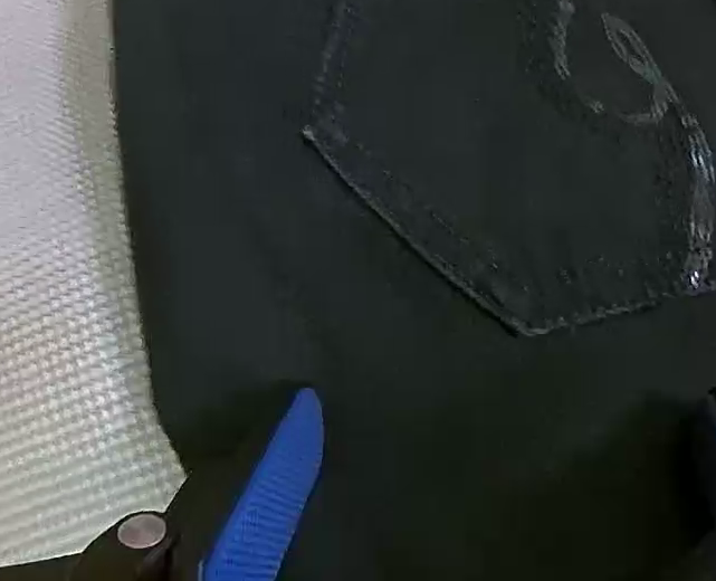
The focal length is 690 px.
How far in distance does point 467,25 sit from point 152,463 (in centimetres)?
13.1

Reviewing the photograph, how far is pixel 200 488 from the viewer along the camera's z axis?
0.090m

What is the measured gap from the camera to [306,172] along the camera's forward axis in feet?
0.496

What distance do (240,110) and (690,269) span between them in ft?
0.361

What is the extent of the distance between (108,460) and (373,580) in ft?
0.238

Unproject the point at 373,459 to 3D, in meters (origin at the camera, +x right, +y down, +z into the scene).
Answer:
(0.002, 0.034, 0.135)

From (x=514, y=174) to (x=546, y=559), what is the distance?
0.084m

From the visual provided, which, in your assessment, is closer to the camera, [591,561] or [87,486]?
[591,561]

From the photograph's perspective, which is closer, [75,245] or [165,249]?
[165,249]

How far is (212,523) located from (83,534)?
0.091 m

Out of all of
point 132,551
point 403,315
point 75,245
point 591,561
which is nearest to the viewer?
point 132,551

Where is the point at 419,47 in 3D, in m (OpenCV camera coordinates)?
(0.014, -0.058, 0.156)

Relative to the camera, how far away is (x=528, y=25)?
15.8 cm

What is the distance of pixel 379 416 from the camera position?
0.138 meters

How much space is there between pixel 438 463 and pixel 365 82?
8.6 cm

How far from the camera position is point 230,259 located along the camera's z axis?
0.486 ft

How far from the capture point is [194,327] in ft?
0.480

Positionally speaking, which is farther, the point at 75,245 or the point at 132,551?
the point at 75,245

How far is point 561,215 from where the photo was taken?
5.83 inches

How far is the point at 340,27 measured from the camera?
0.514 ft

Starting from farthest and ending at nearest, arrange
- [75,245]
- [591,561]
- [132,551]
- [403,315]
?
1. [75,245]
2. [403,315]
3. [591,561]
4. [132,551]

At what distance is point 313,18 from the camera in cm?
15.7

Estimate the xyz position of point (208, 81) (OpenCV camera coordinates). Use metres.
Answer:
(-0.037, -0.048, 0.156)
